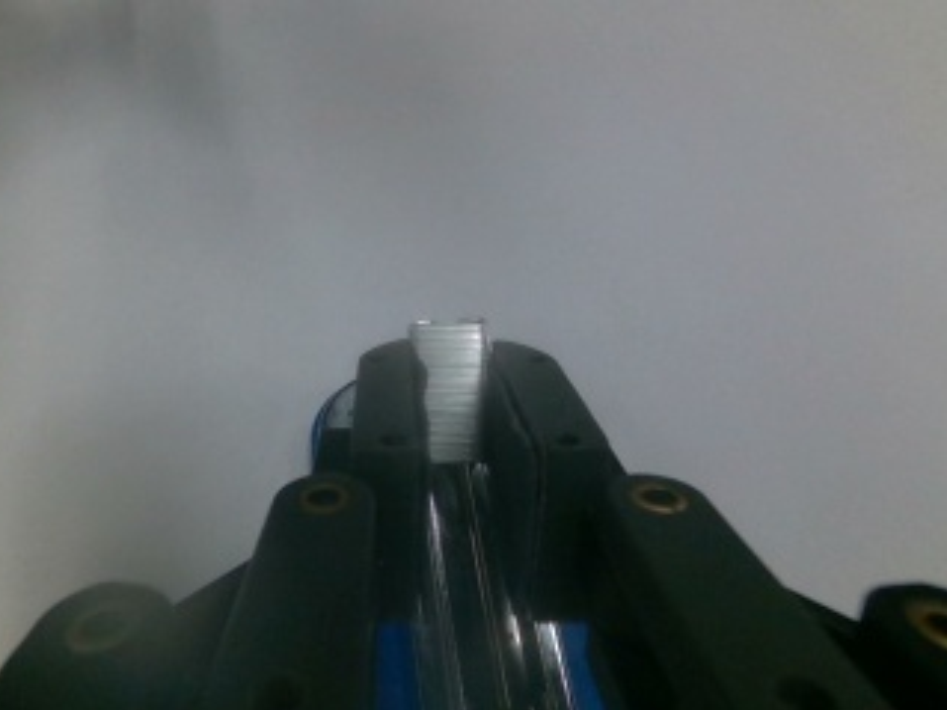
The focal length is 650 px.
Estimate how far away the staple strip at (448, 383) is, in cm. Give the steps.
True size ≈ 2.2 cm
Opposite edges: (448, 325), (448, 461)
Size in pixels = 461 - 325 = 136 px
Distance = focal length * true size / size in pixels = 650 * 2.2 / 136 = 10.5 cm
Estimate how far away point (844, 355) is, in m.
0.167
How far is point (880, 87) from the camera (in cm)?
22.2
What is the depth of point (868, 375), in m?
0.164
